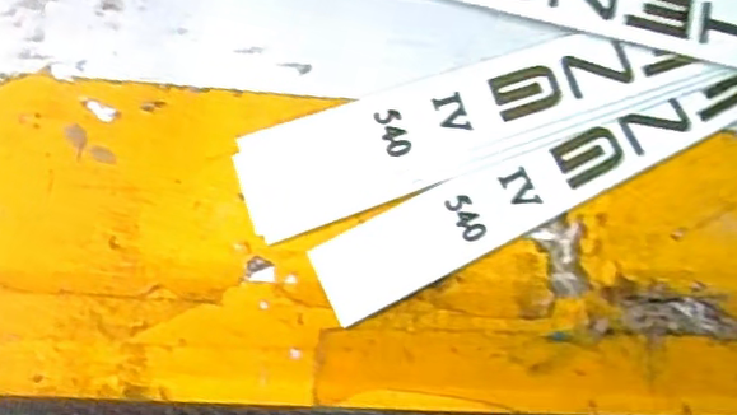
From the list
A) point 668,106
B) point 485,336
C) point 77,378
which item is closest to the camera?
point 77,378

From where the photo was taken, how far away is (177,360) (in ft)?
0.572

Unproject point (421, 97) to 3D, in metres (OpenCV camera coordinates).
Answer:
(0.012, -0.027, 0.198)

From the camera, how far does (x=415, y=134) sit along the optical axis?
0.640ft

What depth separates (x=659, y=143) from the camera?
20.9cm

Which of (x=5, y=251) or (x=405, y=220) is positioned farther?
(x=405, y=220)

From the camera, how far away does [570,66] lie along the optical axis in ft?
0.682

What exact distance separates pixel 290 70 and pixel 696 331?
118 mm

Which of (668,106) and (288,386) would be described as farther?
(668,106)

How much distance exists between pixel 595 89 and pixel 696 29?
0.032 m

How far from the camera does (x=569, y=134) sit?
0.670ft

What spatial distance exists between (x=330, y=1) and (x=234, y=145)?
43 mm

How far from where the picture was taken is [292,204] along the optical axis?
0.186 meters

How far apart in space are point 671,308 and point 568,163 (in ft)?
0.143

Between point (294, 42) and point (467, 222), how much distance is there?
61 millimetres

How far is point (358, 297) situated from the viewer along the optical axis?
185 millimetres

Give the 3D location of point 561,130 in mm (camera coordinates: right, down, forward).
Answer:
(47, -19, 204)

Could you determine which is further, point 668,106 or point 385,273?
point 668,106

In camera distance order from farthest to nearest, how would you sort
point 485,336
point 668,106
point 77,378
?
point 668,106 → point 485,336 → point 77,378

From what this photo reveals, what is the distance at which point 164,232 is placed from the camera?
17.9 centimetres

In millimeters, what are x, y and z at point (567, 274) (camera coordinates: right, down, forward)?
(48, 17, 197)

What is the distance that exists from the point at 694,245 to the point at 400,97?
3.23 inches

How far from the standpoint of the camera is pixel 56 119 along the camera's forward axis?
179 mm
